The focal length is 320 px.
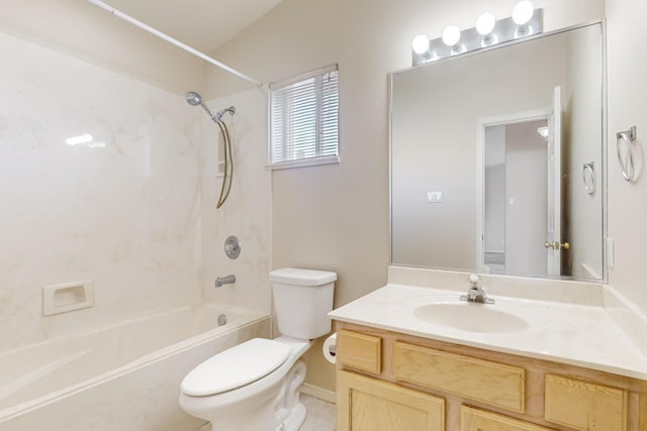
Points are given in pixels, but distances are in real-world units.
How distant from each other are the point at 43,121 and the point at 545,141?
248cm

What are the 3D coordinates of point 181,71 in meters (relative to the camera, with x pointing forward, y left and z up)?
(2.39, 1.07, 1.09)

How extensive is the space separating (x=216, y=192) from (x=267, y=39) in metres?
1.14

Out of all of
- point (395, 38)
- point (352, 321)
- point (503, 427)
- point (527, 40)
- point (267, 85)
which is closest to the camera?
point (503, 427)

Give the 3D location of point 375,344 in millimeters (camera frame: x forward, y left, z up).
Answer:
(1085, -177, -441)

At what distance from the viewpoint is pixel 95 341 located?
187 centimetres

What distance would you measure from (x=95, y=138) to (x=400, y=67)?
1827 millimetres

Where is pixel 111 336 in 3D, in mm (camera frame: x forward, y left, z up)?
(1945, 1294, -741)

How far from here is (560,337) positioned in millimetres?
951

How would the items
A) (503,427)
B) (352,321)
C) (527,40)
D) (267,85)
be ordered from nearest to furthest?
(503,427)
(352,321)
(527,40)
(267,85)

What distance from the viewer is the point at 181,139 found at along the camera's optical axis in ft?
7.94

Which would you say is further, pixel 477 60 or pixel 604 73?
pixel 477 60

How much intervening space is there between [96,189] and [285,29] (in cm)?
154

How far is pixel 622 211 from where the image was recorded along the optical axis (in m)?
1.05

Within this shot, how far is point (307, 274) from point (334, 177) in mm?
588

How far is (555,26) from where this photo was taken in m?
1.32

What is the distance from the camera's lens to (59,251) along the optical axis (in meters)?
1.78

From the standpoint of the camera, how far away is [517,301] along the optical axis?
1.33 meters

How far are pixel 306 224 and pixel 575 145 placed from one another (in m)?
1.38

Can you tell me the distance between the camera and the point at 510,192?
1.44 metres

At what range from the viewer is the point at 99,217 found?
6.40 feet

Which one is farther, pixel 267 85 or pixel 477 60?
pixel 267 85

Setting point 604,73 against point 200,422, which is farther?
point 200,422
